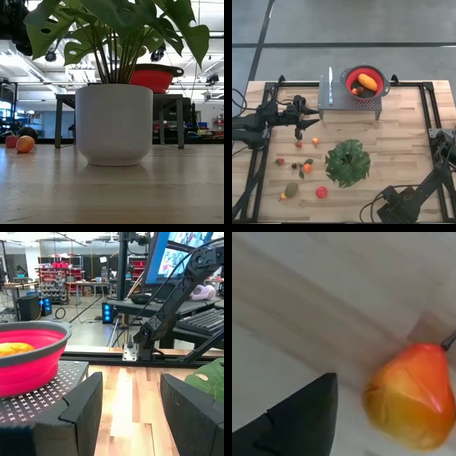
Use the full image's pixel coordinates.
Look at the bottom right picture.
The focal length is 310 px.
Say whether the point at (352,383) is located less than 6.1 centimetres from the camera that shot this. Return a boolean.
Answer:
False
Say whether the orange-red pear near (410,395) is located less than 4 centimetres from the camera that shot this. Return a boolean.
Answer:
False
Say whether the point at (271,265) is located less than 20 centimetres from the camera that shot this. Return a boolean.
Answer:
True
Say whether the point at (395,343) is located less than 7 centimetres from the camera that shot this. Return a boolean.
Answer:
False
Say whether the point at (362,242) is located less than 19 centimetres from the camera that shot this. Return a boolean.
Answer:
True
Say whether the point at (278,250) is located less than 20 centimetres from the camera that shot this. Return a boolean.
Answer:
True
